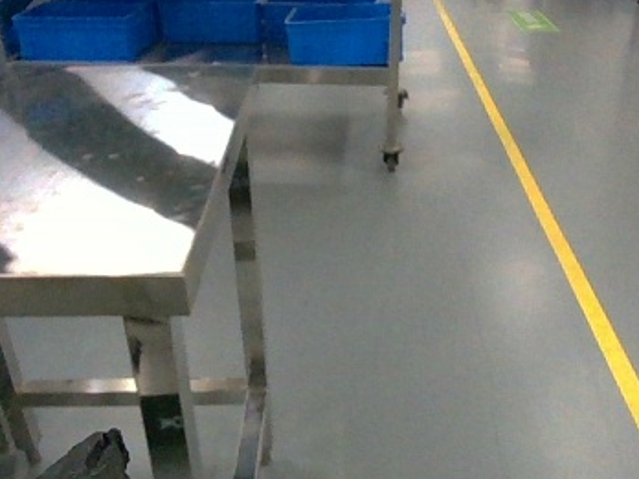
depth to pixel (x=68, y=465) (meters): 0.089
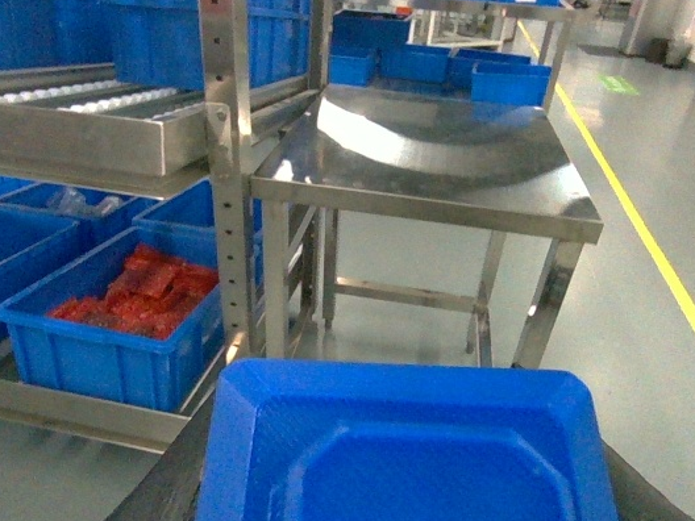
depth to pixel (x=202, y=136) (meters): 0.769
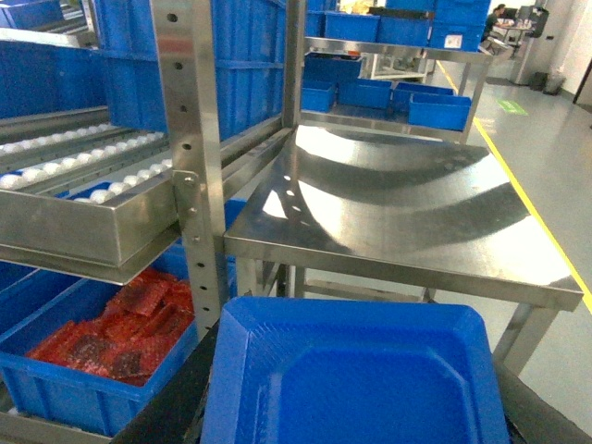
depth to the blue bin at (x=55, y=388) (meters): 0.697
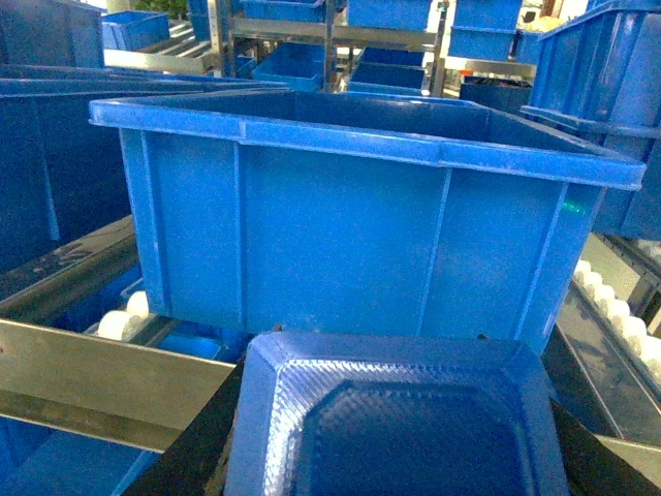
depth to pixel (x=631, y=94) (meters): 0.600
